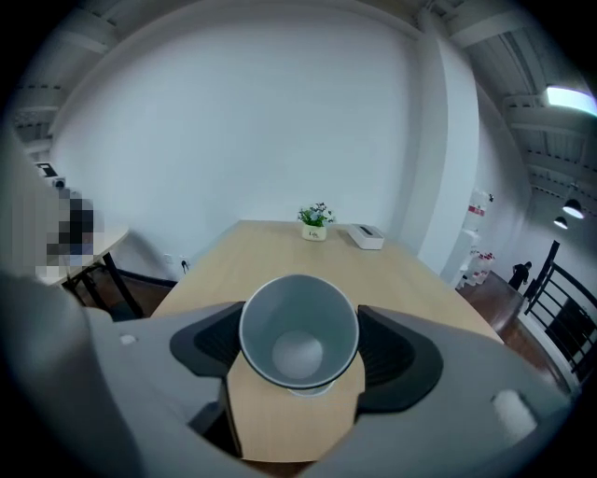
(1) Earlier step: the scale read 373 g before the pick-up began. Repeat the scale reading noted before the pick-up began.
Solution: The scale read 373 g.
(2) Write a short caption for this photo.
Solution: Gripper holding a cup above a wooden table
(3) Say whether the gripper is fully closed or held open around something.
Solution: The gripper is held partly open, with its fingers around a cup.
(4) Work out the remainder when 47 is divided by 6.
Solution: The remainder is 5.
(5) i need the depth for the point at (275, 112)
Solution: 0.645 m.
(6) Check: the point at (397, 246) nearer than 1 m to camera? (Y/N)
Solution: Y.
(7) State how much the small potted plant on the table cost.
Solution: The photo can't show what the plant cost, so I can't tell.
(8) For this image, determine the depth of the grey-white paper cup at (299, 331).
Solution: 0.103 m.
